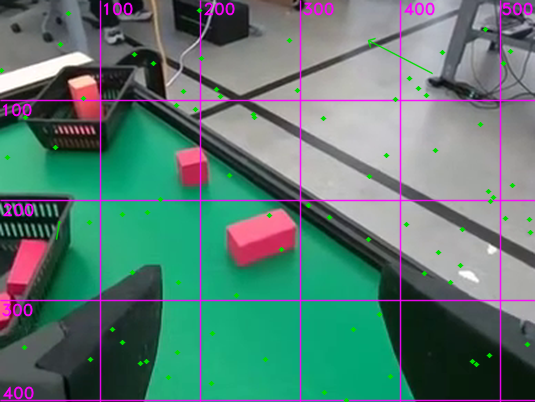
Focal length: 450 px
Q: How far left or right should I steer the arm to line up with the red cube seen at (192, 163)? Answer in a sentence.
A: The left/right gap between the gripper fingers and the red cube seen at (192, 163) measures 5.2 cm to the left.
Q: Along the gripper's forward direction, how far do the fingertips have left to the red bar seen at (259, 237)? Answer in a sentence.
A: The red bar seen at (259, 237) lies ahead of the gripper tips, along the gripper axis, by 27.7 cm.
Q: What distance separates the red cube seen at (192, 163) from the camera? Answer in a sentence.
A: The photo places the red cube seen at (192, 163) at a depth of 49.8 cm.
